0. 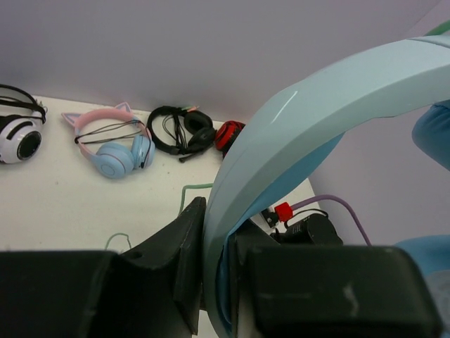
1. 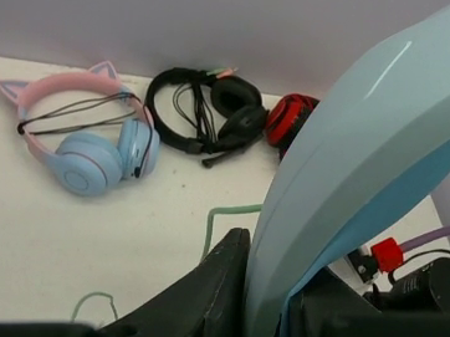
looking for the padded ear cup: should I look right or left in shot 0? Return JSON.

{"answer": "left"}

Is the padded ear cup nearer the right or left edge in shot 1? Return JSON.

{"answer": "left"}

